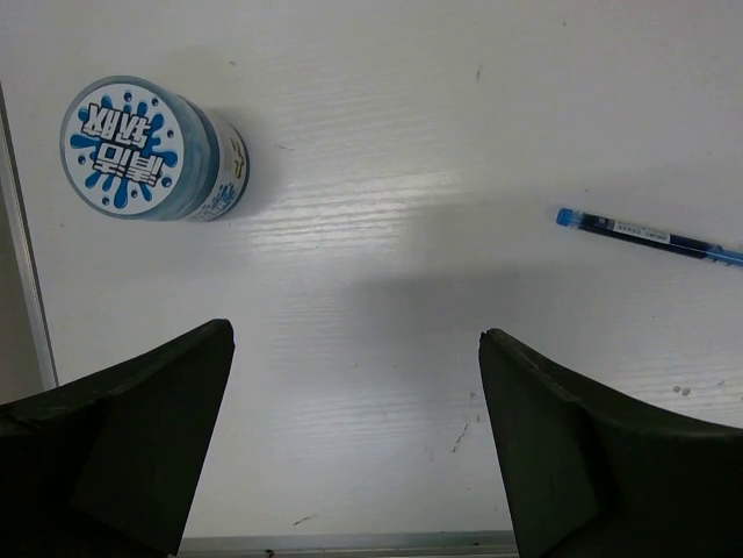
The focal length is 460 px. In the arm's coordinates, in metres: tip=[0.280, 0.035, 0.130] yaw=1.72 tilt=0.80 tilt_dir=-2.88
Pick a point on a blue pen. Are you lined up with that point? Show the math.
Blue pen: pixel (650, 236)
Spot straight below the gripper: (384, 294)
Offset right in the picture ~ 0.144 m
Offset up in the picture ~ 0.035 m
Picture right, in the arm's axes = (cos(yaw), sin(yaw)) = (cos(1.72), sin(1.72)) = (-0.149, 0.989)
Picture up, in the arm's axes = (-sin(yaw), cos(yaw)) = (-0.989, -0.149)
Move = offset right * picture right + offset up * picture up = 0.144 * (-0.149, 0.989) + 0.035 * (-0.989, -0.149) = (-0.056, 0.137) m
Goal = tip + move = (0.280, 0.035) + (-0.056, 0.137) = (0.224, 0.172) m
Distance to move = sqrt((-0.056)**2 + 0.137**2) = 0.148 m
Lined up (within 0.02 m)? 0.148 >= 0.02, so no
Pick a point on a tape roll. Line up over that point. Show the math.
Tape roll: pixel (145, 147)
Spot straight below the gripper: (384, 294)
Offset right in the picture ~ -0.102 m
Offset up in the picture ~ 0.072 m
Picture right, in the arm's axes = (cos(yaw), sin(yaw)) = (cos(1.72), sin(1.72)) = (-0.149, 0.989)
Picture up, in the arm's axes = (-sin(yaw), cos(yaw)) = (-0.989, -0.149)
Move = offset right * picture right + offset up * picture up = -0.102 * (-0.149, 0.989) + 0.072 * (-0.989, -0.149) = (-0.056, -0.112) m
Goal = tip + move = (0.280, 0.035) + (-0.056, -0.112) = (0.224, -0.077) m
Distance to move = sqrt((-0.056)**2 + (-0.112)**2) = 0.125 m
Lined up before the move (within 0.02 m)? 0.125 >= 0.02, so no
